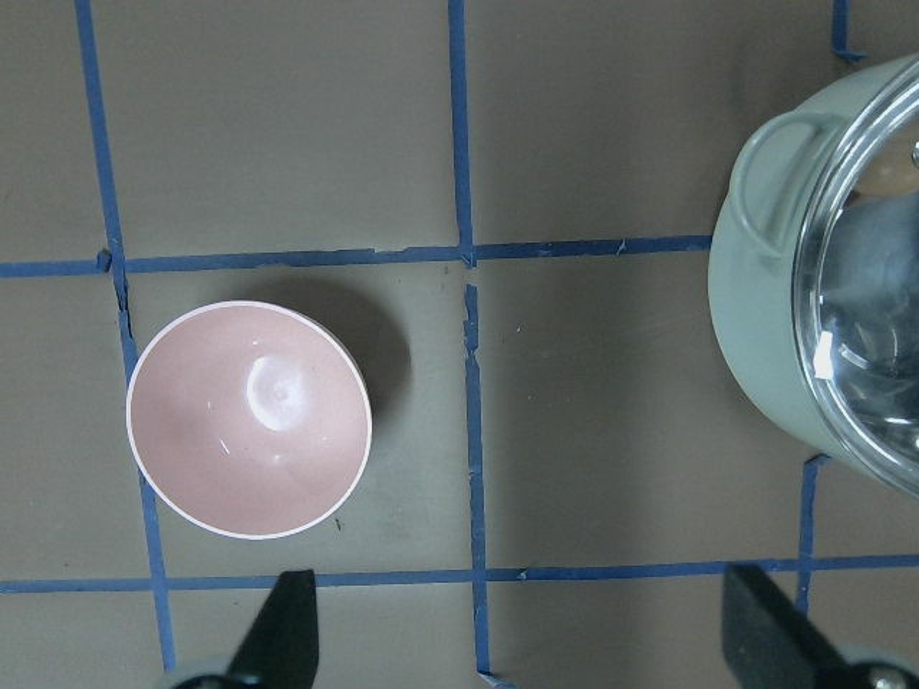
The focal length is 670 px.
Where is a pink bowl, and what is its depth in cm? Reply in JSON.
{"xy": [247, 419], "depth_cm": 46.0}
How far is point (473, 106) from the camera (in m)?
0.431
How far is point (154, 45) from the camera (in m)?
0.427
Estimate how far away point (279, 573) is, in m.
0.495
